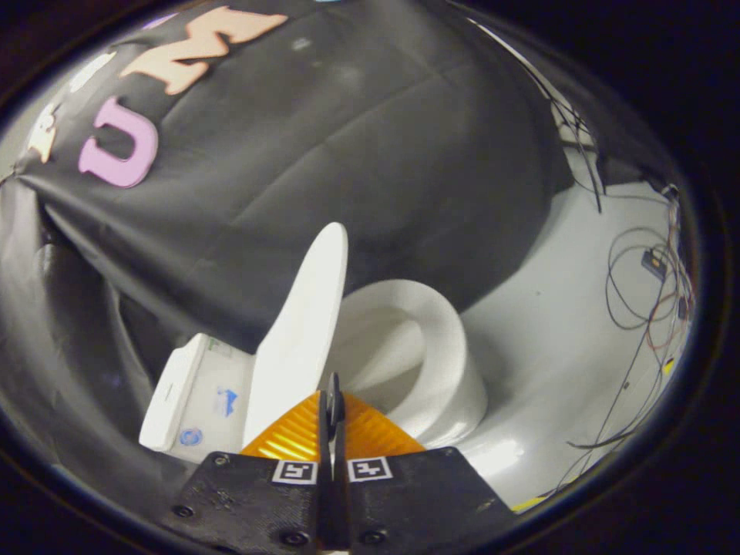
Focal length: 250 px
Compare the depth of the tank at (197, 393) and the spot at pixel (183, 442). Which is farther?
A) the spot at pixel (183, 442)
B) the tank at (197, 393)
B

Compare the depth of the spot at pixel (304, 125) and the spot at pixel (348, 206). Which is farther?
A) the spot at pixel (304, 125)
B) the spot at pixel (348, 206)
B

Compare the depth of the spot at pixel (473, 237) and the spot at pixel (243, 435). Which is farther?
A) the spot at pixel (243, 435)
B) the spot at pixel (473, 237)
B

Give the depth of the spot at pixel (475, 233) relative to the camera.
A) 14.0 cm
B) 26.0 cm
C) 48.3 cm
C

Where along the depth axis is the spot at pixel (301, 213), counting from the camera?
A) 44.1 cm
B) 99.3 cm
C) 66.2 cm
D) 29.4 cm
A

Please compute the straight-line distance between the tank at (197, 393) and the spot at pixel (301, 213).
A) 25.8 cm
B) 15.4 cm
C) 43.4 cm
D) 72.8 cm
C

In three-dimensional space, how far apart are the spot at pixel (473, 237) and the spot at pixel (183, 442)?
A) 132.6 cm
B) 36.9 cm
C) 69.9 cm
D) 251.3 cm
C

